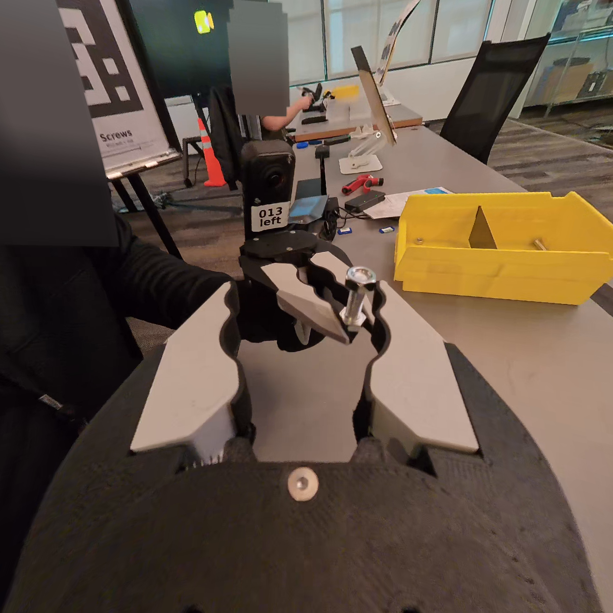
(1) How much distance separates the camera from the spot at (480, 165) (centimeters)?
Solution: 94.0 cm
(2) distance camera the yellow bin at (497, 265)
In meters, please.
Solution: 0.388 m
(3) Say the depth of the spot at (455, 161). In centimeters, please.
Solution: 99.1 cm
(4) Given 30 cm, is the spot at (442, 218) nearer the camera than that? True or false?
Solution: false
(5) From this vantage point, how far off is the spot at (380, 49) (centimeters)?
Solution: 379.5 cm
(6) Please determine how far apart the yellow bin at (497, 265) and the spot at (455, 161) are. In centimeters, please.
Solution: 83.2 cm
